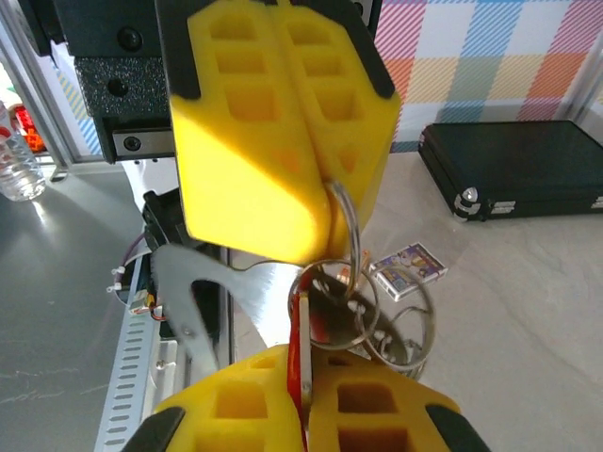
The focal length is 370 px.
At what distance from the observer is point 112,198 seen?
621 millimetres

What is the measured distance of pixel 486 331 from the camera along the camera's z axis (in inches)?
17.85

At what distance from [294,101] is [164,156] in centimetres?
8.3

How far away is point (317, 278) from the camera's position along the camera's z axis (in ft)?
0.246

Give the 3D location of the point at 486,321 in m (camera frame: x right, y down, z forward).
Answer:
(0.239, 0.119, 0.463)

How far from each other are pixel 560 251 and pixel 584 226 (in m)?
0.087

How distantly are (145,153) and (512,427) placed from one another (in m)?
0.433

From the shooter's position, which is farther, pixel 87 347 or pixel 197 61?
pixel 87 347

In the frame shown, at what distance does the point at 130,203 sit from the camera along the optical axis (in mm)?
612

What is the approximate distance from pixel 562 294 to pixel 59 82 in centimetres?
82.6

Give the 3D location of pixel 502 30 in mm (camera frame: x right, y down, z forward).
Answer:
(364, -349, 650)

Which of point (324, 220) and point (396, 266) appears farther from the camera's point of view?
point (396, 266)

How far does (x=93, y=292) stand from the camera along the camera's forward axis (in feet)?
1.592

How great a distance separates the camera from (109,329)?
0.448 meters

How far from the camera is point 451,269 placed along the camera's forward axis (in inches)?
20.56

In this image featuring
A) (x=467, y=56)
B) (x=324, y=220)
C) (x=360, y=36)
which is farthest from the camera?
(x=467, y=56)

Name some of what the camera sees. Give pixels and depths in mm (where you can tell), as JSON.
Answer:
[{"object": "red key", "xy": [295, 336], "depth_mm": 73}, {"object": "keyring", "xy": [354, 248]}]

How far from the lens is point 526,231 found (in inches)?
22.81
